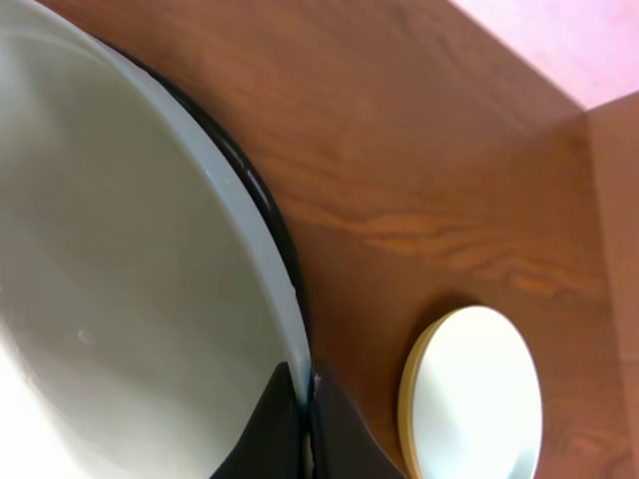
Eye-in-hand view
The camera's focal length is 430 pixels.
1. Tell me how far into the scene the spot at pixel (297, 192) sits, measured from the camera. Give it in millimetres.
Approximately 345 millimetres.
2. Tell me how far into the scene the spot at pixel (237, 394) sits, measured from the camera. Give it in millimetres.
Approximately 106 millimetres.
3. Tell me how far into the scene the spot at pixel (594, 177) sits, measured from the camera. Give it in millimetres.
Approximately 715 millimetres.
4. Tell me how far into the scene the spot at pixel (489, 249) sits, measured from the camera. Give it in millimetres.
Approximately 499 millimetres.
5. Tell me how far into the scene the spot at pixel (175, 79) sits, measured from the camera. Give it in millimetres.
Approximately 298 millimetres.
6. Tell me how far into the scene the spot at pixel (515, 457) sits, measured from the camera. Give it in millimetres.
Approximately 425 millimetres.
